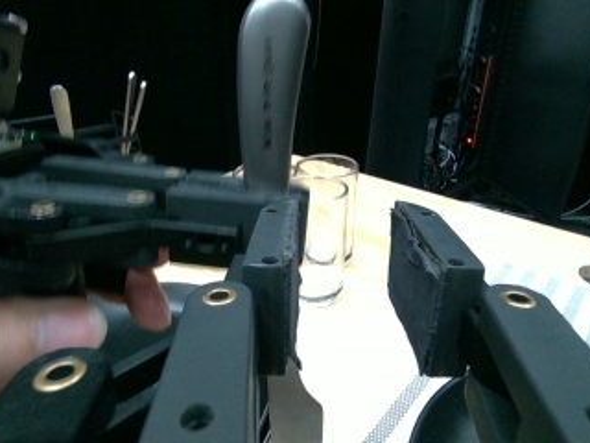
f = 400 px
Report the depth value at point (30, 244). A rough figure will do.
0.10 m

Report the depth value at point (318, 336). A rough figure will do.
0.34 m

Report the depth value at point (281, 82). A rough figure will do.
0.10 m

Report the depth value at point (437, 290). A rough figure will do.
0.07 m

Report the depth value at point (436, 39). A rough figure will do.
1.41 m

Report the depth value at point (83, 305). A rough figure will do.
0.12 m

